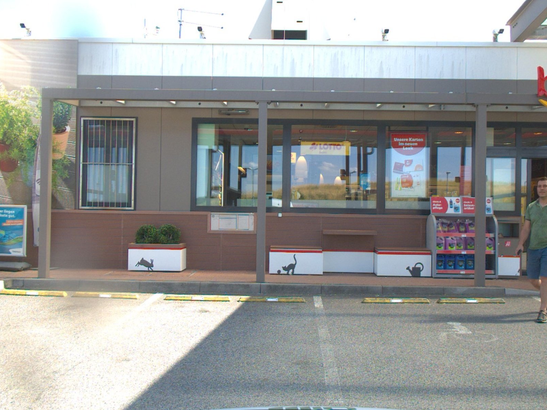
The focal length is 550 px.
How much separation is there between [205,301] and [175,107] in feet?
13.8

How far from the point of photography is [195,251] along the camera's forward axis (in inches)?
427

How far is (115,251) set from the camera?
1089cm

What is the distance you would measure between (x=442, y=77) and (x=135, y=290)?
6.91m

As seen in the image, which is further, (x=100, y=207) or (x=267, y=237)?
(x=100, y=207)

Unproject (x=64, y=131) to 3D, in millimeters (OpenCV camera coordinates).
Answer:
(-4115, -1383, 10955)

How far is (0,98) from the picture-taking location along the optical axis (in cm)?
1101

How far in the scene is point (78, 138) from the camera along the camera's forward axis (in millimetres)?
10995

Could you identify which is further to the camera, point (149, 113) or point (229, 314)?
point (149, 113)

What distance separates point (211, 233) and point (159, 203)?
119 centimetres

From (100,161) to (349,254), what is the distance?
5.19m

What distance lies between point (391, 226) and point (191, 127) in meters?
4.33

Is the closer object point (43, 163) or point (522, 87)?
point (43, 163)

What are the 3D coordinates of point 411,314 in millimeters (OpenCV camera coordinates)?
(1869, 1419, 7455)

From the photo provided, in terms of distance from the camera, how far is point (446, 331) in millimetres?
6480

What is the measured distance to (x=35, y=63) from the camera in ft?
36.1

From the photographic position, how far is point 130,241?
10.8m

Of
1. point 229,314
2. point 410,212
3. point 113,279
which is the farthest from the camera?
point 410,212

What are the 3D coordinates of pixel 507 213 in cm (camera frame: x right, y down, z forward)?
(455, 16, 1067)

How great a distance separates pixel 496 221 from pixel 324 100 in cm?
407

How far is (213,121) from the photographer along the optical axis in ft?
35.7

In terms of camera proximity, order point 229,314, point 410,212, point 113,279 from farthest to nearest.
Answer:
point 410,212
point 113,279
point 229,314

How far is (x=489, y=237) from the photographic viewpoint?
1008 centimetres
